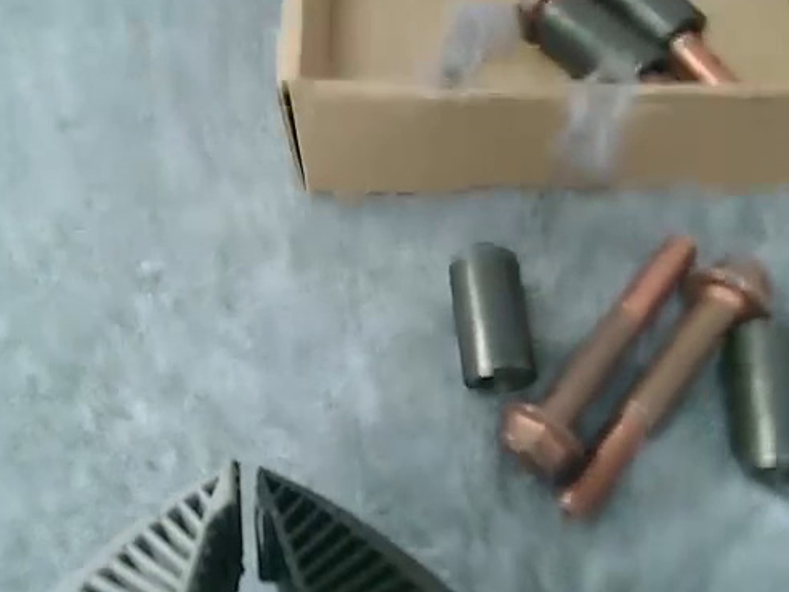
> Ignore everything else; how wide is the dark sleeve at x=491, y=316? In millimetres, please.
Approx. 18 mm
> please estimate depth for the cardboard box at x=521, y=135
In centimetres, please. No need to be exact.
Approx. 19 cm
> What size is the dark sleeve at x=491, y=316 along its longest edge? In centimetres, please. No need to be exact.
Approx. 4 cm
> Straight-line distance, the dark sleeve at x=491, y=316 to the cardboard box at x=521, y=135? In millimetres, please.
Approx. 51 mm
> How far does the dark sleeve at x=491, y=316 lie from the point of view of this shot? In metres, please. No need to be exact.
Approx. 0.17 m
